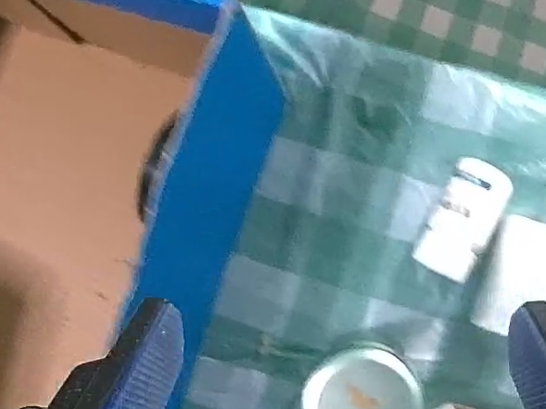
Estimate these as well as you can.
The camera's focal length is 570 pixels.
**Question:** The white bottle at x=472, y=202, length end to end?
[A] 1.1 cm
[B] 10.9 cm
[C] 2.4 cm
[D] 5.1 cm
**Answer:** D

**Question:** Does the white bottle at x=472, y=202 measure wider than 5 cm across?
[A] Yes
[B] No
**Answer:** B

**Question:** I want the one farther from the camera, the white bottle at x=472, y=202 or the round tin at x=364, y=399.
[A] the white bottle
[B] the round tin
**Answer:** A

